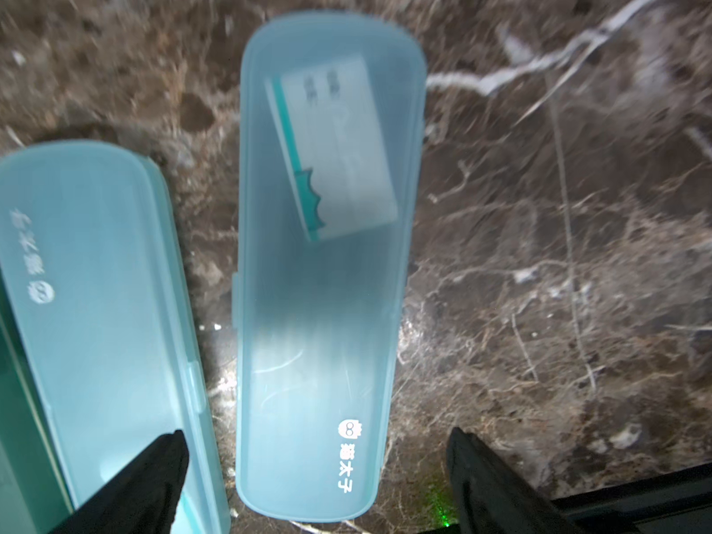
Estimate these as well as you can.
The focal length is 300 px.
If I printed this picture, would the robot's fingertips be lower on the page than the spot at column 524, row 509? No.
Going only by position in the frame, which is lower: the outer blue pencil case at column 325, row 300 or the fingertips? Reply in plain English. In the frame, the fingertips appear lower than the outer blue pencil case at column 325, row 300.
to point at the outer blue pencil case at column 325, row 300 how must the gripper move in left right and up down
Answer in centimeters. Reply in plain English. The offset is 0.5 centimeters to the right and 1.3 centimeters up.
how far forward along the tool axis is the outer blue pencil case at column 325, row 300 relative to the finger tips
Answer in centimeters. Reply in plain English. Looks like 5.9 centimeters.
